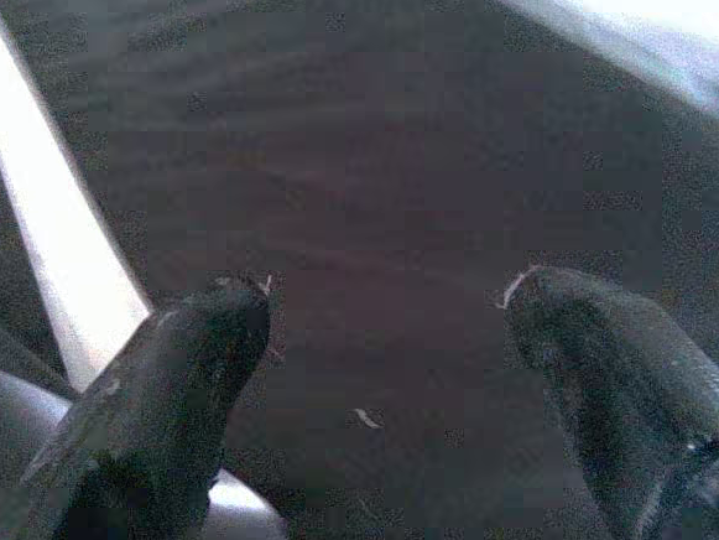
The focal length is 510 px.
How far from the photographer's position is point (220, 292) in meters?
0.085

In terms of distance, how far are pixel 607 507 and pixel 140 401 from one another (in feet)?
0.220

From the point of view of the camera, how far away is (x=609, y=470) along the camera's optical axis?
0.072m

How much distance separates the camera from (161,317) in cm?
7.5

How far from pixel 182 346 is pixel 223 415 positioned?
17mm

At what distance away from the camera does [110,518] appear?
0.057 m

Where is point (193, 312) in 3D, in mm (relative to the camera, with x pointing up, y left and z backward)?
(-7, 25, -76)

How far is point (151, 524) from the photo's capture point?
63 millimetres

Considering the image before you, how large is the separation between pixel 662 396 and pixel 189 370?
0.060 meters

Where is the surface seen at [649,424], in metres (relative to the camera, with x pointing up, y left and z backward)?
(-0.019, -0.036, -0.063)

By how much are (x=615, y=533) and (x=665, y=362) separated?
2.7 centimetres

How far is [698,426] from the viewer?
0.190 feet

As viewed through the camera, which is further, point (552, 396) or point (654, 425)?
point (552, 396)

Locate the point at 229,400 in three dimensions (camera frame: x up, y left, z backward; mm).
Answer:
(-22, 21, -82)

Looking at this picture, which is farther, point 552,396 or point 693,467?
point 552,396

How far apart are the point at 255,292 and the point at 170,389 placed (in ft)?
0.108

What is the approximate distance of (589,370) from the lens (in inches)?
2.96

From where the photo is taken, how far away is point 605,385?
72 mm

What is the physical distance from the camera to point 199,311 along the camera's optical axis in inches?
3.02

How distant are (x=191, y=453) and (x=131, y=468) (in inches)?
0.45
